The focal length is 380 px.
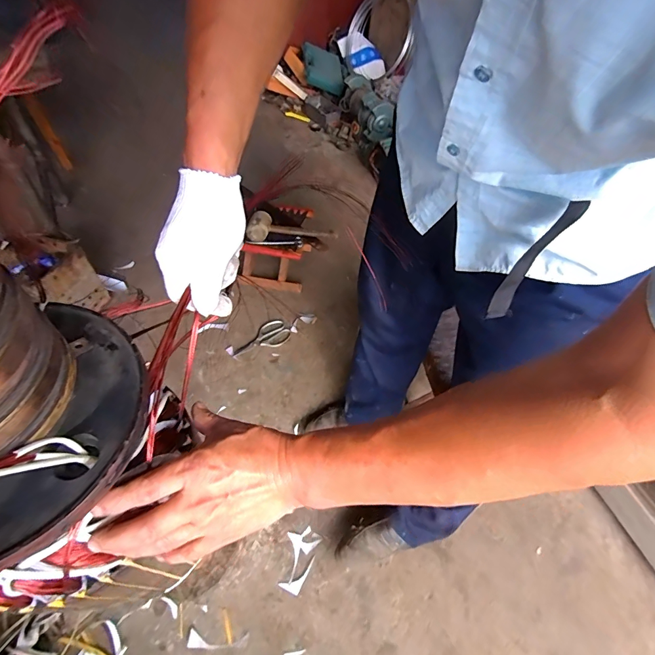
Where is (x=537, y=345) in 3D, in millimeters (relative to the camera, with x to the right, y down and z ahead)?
(262, 23, 474)

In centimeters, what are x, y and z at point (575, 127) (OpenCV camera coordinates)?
(13.1, -10.6, 20.1)

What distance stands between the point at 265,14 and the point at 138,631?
1.078 metres

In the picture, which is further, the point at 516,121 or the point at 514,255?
the point at 514,255

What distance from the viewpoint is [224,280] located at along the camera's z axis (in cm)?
37.8

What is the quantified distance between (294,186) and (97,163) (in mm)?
869

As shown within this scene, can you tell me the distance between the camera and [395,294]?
713mm

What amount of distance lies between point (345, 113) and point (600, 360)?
75.77 inches

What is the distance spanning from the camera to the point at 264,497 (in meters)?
0.313

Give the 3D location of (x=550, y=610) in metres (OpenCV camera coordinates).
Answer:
(0.497, 0.631, 0.847)

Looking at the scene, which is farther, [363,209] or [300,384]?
[363,209]

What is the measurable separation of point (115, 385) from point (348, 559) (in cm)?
72.8

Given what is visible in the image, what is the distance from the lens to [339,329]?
4.096 ft

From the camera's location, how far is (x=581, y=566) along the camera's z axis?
2.976ft

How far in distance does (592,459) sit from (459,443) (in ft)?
0.232

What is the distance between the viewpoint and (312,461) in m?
0.301

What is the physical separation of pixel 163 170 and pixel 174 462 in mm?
1891

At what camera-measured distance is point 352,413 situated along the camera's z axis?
1.008 meters

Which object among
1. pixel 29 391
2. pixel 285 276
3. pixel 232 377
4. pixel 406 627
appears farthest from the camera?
pixel 285 276

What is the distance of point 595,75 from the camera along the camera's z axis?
17.5 cm

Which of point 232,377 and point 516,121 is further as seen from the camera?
point 232,377

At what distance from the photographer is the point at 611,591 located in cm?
87.7

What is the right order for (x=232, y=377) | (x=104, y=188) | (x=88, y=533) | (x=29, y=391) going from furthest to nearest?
(x=104, y=188) → (x=232, y=377) → (x=88, y=533) → (x=29, y=391)
